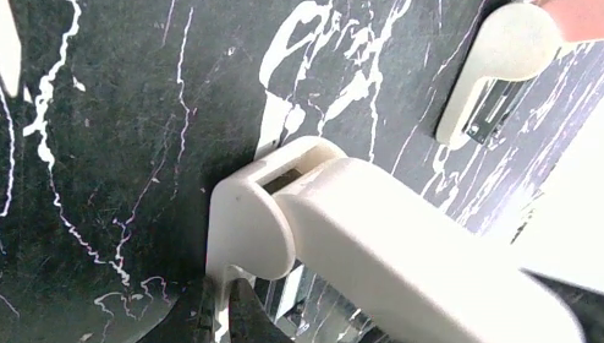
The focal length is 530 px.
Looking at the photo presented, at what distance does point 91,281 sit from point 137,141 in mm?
34

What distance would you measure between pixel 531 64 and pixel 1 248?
17.5cm

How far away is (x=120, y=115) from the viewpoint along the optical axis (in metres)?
0.090

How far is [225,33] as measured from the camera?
100mm

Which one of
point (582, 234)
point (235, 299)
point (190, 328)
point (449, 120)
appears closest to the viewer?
point (190, 328)

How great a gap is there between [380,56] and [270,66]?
4.8cm

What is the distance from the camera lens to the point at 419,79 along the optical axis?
0.185 meters

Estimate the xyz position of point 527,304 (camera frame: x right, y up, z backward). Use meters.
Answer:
(0.041, -0.025, -0.102)

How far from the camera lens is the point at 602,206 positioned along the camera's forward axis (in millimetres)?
622

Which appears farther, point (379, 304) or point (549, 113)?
point (549, 113)

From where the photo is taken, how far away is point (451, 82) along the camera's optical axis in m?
0.210

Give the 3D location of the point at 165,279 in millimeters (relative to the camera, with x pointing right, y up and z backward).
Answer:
(-35, -27, -130)

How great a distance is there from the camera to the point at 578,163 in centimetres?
62.8

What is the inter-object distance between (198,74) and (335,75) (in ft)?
0.163

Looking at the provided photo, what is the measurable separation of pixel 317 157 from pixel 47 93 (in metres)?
0.070

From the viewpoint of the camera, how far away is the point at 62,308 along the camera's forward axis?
10.4cm

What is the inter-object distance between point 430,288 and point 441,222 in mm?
17

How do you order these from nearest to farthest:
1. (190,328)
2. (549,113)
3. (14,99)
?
1. (14,99)
2. (190,328)
3. (549,113)

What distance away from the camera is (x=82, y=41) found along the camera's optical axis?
7.7cm

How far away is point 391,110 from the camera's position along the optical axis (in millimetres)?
182

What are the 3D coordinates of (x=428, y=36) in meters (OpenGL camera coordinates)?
(0.037, 0.041, -0.172)

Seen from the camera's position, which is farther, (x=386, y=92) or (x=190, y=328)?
(x=386, y=92)

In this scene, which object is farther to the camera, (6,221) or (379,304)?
(379,304)
